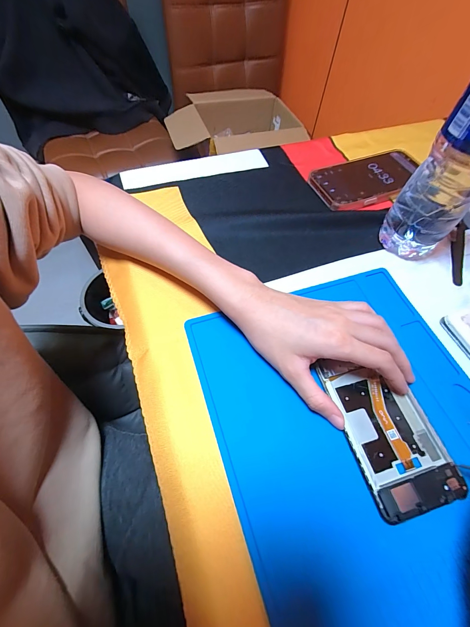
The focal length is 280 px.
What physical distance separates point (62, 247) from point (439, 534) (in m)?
1.444

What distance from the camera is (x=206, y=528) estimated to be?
19.4 centimetres

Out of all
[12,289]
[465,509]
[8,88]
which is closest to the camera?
[465,509]

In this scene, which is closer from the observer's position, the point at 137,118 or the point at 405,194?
the point at 405,194

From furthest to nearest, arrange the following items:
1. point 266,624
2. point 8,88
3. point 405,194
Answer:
point 8,88 > point 405,194 > point 266,624

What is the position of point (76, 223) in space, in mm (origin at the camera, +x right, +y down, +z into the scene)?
(-169, -96, 302)

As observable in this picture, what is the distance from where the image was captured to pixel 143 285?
29.6cm

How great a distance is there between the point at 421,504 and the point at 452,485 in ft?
0.099

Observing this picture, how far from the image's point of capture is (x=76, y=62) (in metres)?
0.924

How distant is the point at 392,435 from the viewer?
226 mm

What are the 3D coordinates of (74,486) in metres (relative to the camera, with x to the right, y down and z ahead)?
(-0.184, 0.198, 0.326)

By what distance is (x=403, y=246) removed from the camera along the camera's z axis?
326mm

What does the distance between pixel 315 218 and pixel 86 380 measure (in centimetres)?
42.2

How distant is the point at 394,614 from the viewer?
0.176 meters

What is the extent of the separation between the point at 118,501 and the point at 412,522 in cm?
29.7

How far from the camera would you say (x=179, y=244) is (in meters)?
0.266

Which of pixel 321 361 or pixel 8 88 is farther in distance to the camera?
pixel 8 88

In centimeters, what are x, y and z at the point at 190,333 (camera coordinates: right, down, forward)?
(-4.2, 1.9, 26.9)

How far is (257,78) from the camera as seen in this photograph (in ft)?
3.467

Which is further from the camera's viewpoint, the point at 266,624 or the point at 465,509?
the point at 465,509

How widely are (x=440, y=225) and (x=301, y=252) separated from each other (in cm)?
14.3

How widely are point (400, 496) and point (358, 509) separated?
0.030m

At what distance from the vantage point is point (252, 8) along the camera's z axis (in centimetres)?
90.6
